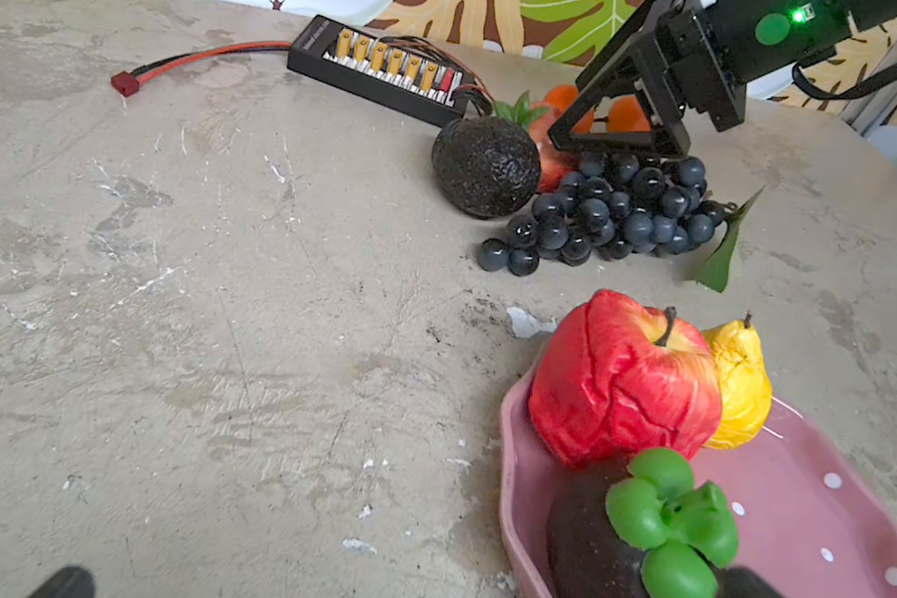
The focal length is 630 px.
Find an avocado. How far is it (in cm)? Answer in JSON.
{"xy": [485, 153], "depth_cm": 36.7}
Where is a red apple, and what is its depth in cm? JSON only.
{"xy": [626, 392], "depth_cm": 23.7}
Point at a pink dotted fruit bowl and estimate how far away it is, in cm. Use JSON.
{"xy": [825, 547], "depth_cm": 28.7}
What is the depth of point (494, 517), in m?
0.262
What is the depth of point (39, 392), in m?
0.246
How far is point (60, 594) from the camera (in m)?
0.087
